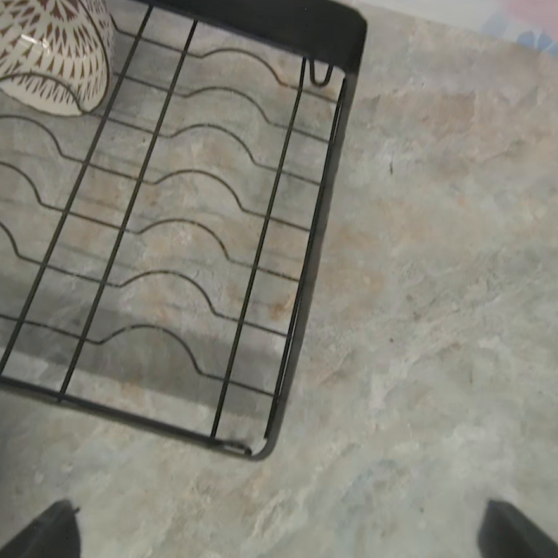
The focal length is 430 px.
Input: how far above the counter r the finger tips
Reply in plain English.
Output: The tips are 19.1 cm up.
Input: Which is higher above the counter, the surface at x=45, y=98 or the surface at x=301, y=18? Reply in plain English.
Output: The surface at x=301, y=18 is higher.
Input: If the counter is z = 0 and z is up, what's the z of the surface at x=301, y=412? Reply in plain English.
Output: It's 0.0 cm up.
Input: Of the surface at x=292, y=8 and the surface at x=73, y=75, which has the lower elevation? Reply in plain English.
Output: It's the surface at x=73, y=75.
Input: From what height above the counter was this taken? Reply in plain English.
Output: The camera is at 29.6 cm.
